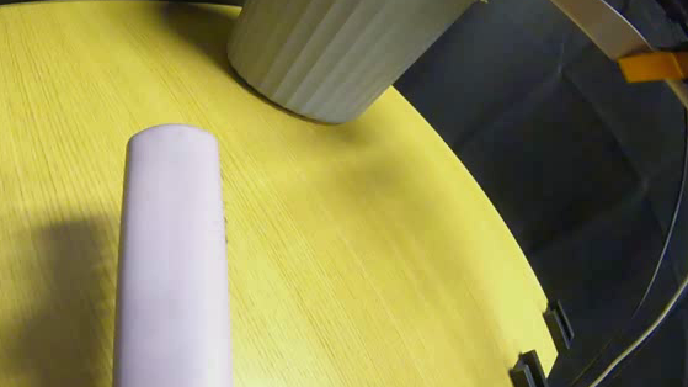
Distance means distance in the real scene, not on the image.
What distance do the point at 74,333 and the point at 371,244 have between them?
0.720 ft

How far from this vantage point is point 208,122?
0.904ft

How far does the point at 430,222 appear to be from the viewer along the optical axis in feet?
1.24

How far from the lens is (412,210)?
36.9 centimetres

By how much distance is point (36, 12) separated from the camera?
0.26m

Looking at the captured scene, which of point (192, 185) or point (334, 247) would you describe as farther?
point (334, 247)

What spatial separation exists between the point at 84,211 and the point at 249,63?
211 millimetres

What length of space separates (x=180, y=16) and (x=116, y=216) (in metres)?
0.29

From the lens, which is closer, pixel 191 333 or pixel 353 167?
pixel 191 333

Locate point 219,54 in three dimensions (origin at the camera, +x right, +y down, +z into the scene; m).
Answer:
(-0.105, -0.154, 0.347)

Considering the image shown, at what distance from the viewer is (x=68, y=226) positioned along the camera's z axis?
0.17m

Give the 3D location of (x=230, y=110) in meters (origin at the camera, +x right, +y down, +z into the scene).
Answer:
(-0.085, -0.076, 0.300)

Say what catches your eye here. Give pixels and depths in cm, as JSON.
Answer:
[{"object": "broom", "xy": [172, 300], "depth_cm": 9.3}]

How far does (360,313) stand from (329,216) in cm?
8.2

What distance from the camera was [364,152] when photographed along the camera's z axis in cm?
37.6

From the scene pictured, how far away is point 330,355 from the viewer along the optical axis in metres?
0.22

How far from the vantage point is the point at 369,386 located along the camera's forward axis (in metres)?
0.23

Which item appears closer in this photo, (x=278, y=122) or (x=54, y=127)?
(x=54, y=127)
